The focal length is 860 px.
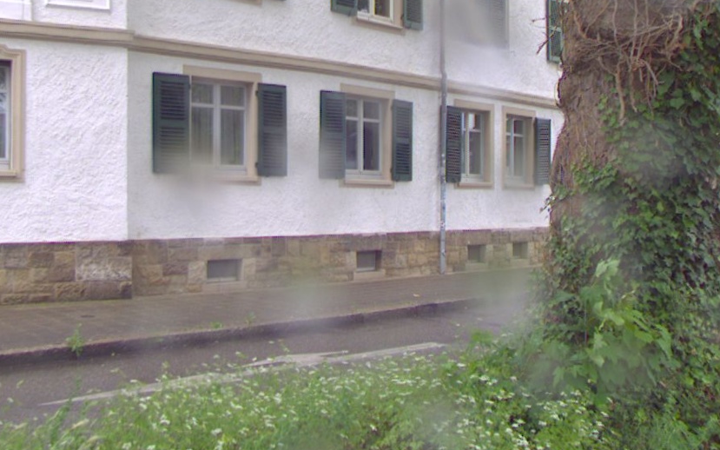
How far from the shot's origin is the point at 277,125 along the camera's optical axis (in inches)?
575

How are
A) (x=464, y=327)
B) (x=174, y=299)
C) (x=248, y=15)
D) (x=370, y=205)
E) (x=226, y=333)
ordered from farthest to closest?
(x=370, y=205) → (x=248, y=15) → (x=174, y=299) → (x=464, y=327) → (x=226, y=333)

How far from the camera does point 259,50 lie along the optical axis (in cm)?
1427

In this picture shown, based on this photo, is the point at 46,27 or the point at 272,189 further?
the point at 272,189

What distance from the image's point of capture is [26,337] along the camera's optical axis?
30.2 ft

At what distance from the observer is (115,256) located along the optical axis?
12435mm

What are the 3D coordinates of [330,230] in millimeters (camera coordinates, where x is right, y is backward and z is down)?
(-542, -15628, 103)

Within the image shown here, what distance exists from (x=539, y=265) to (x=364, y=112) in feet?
39.8

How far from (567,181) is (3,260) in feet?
29.6

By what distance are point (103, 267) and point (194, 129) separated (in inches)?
121

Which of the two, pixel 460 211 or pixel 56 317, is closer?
pixel 56 317

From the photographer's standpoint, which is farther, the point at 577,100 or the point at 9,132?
the point at 9,132

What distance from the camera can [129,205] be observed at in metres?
12.9

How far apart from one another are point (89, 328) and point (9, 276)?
8.21ft

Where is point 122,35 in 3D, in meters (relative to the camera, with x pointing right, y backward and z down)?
(-3.51, -12.39, -2.69)

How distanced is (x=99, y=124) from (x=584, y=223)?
29.7ft

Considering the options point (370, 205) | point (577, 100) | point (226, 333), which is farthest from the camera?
point (370, 205)

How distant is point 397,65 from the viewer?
55.3ft

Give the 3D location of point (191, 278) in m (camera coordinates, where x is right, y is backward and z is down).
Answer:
(-2.68, -13.52, 0.82)

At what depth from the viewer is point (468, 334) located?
1067 centimetres

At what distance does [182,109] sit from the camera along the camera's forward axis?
43.9ft

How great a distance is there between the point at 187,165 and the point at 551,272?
922 centimetres

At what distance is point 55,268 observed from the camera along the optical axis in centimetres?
1201
